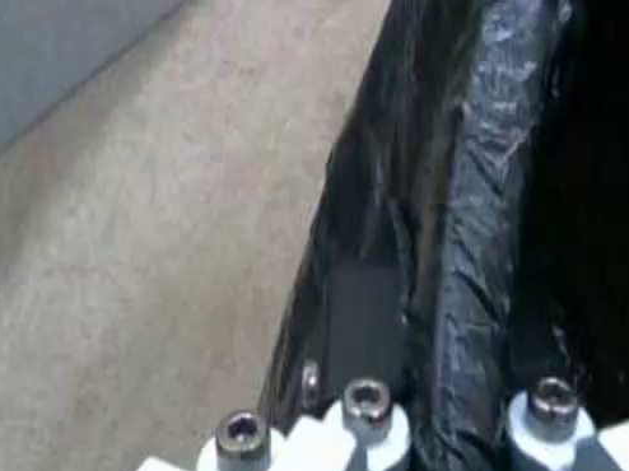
Report the depth value at the spot at pixel (61, 99).
0.573 metres
Find the distance between the spot at pixel (178, 64) and the camera.
0.612 metres
For this image, determine the depth of the spot at pixel (105, 71).
0.599 metres
What's the straight distance from the spot at pixel (254, 42) over to the spot at pixel (61, 99)?
0.184 metres
